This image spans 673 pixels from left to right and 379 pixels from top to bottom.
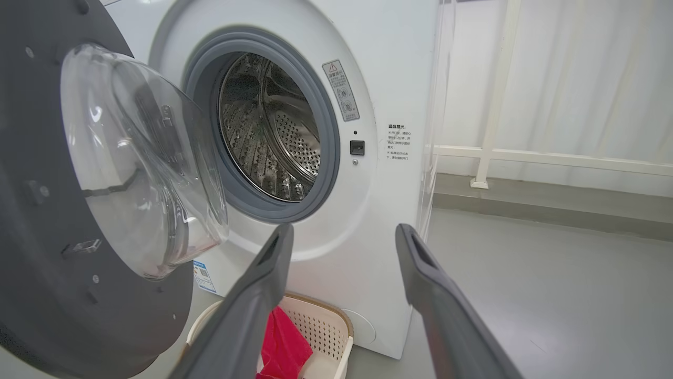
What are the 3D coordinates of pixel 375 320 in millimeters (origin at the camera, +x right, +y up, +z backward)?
(80, -249, -482)

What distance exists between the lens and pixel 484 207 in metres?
1.053

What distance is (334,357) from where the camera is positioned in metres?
0.522

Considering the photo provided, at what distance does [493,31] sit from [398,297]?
0.999 metres

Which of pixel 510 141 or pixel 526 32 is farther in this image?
pixel 510 141

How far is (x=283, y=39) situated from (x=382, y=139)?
0.642 feet

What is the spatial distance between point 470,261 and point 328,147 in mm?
679

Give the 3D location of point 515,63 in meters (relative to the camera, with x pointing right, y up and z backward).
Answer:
(0.682, 0.469, -0.936)

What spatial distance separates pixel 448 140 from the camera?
1.099 m

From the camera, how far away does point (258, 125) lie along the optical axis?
0.755m

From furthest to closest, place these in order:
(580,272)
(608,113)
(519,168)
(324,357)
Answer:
(519,168) → (608,113) → (580,272) → (324,357)

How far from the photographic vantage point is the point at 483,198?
1038 millimetres

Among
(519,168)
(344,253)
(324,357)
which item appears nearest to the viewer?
(344,253)

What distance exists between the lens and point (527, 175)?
3.620ft

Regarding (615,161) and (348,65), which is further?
(615,161)

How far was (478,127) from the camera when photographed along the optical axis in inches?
40.97

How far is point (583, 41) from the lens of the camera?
830 millimetres

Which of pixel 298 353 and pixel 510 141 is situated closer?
pixel 298 353

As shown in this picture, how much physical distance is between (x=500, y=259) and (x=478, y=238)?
124 mm

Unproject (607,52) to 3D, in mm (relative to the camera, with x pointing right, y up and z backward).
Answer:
(931, 461, -812)

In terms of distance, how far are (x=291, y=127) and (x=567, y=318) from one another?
2.825ft

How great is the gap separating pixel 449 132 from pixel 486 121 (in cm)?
14.2

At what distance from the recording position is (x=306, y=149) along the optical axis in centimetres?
77.3
